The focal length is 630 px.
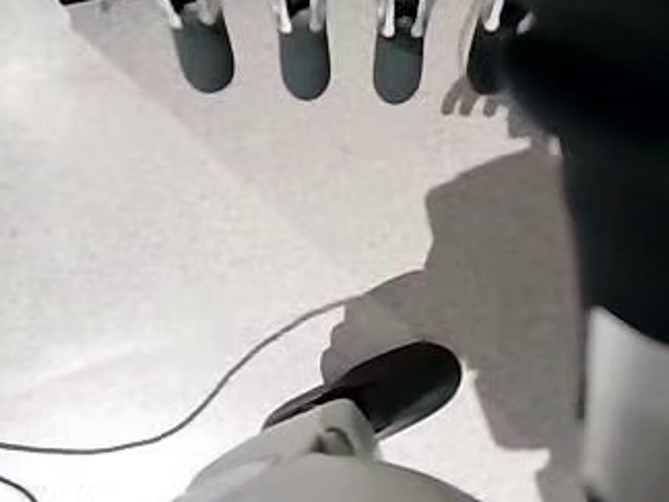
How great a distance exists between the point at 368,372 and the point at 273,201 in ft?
0.69

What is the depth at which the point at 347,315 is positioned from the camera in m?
0.64

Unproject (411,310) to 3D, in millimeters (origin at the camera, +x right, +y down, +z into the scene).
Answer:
(80, 61, 643)

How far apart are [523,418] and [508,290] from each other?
130mm

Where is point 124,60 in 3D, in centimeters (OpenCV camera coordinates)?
(-22.4, -20.2, 71.3)

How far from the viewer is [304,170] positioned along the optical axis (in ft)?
2.24

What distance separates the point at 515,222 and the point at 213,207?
12.48 inches

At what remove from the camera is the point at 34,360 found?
0.62 metres

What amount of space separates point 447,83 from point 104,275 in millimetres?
417

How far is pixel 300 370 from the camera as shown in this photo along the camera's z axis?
0.63 meters

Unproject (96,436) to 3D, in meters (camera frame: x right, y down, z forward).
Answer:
(-0.228, 0.179, 0.604)

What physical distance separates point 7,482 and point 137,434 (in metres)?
0.12

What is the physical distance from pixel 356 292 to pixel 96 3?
1.397ft

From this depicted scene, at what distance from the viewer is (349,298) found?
0.65 meters

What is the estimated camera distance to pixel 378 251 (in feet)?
2.17

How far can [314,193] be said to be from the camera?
0.68 meters

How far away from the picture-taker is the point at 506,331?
0.64 metres

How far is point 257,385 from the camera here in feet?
2.04
